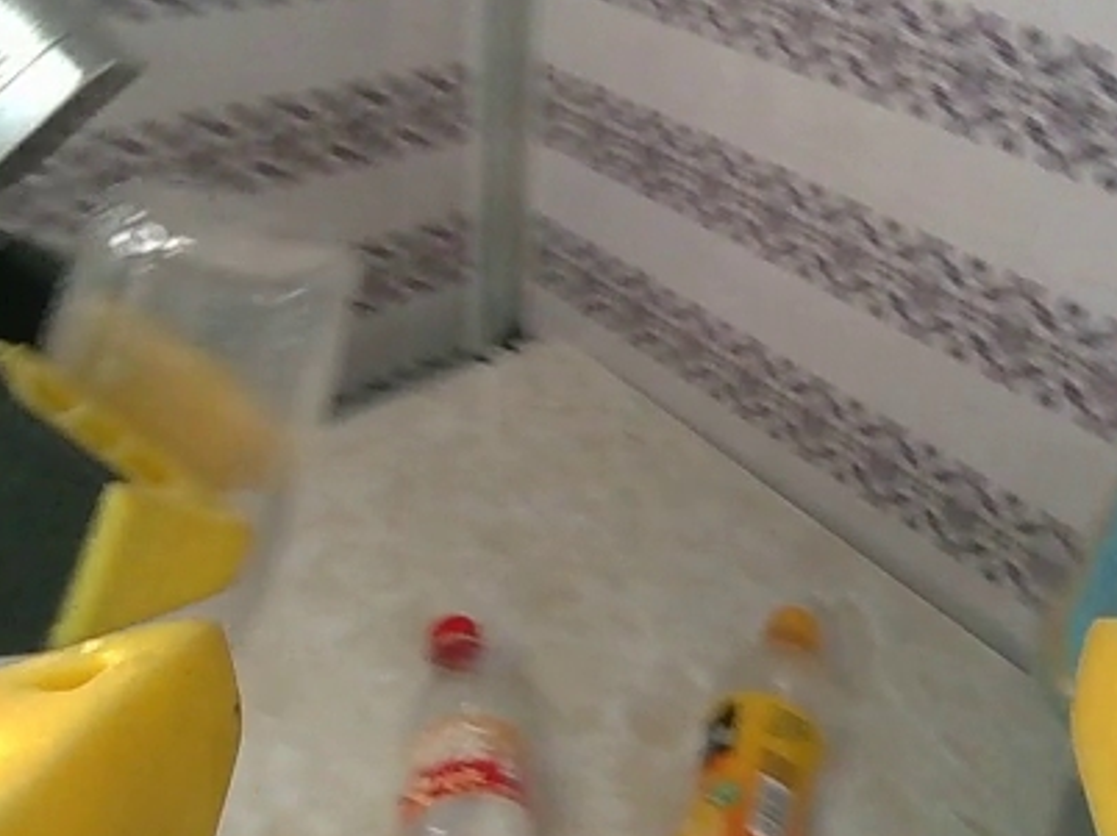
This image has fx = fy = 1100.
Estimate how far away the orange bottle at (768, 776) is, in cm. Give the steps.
Actual size ≈ 5.6 cm
Opposite edges: (704, 754), (814, 793)
Apparent size = √((814 - 704)² + (793 - 754)²) = 117 px
Distance from the camera = focal length · actual size / apparent size = 1100 · 5.6 / 117 = 52.6 cm
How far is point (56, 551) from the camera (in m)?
0.21
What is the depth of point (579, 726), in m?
0.60
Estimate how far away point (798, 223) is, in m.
0.72
